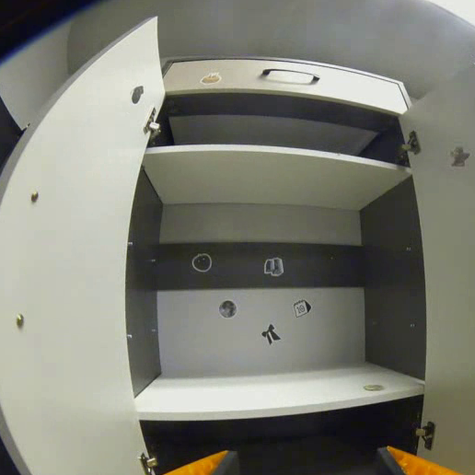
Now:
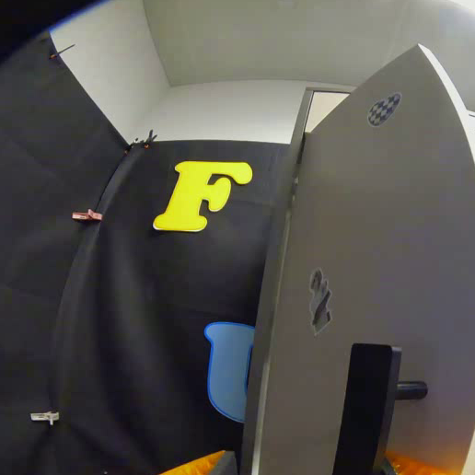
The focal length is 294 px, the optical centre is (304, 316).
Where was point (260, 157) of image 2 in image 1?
hidden
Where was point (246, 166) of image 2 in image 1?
hidden
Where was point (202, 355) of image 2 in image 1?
hidden
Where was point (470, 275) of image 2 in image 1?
moved
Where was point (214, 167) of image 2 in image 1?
hidden
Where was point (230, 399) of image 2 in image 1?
hidden
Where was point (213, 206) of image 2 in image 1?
hidden
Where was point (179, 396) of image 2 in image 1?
hidden
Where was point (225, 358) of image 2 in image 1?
hidden
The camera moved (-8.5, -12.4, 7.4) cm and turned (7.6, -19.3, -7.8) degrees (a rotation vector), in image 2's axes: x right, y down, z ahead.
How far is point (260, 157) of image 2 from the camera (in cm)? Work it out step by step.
In image 1: hidden, so can't triangulate
Depth by eye: about 85.6 cm
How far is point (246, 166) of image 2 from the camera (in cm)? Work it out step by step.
In image 1: hidden, so can't triangulate
Depth by eye: about 84.8 cm
